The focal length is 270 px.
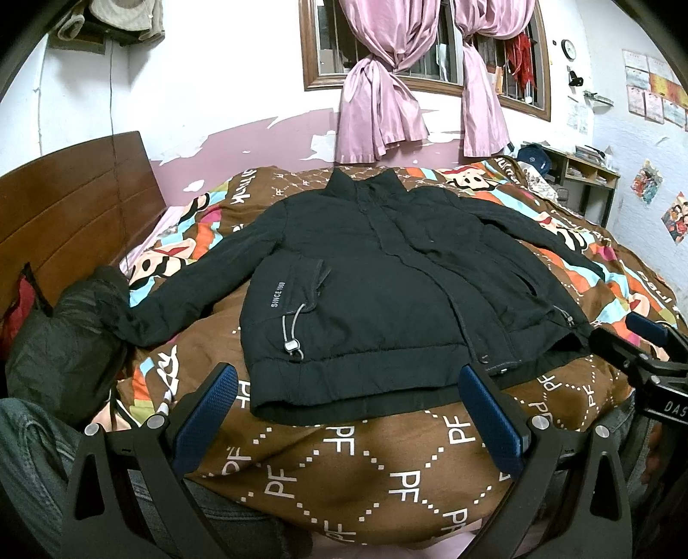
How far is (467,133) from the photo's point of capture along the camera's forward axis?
1208mm

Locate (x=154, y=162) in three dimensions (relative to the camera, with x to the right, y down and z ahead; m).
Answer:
(-0.985, -0.658, 0.983)

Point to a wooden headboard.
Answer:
(72, 202)

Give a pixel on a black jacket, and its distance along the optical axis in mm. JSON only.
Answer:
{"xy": [379, 279], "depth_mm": 296}

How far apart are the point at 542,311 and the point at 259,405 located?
0.333 meters

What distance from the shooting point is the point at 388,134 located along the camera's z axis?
111.1cm

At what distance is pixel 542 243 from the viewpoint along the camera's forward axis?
1.609 feet

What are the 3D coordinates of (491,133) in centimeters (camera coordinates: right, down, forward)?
(86.6, -92.5, 117.7)

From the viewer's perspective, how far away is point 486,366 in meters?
0.221

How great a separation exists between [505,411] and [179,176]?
1.495m

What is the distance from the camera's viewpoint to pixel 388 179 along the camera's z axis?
70.5 centimetres

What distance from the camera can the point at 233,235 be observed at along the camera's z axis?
22.54 inches

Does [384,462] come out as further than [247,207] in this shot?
No

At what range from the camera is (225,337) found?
0.294m

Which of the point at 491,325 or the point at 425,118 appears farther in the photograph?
the point at 425,118

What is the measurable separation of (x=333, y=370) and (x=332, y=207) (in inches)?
19.19

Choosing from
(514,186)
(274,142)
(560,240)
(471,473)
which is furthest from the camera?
(274,142)

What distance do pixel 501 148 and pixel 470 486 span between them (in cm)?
176.9

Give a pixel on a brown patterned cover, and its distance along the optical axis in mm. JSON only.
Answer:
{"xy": [387, 465], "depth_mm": 172}

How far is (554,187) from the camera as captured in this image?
1079 millimetres
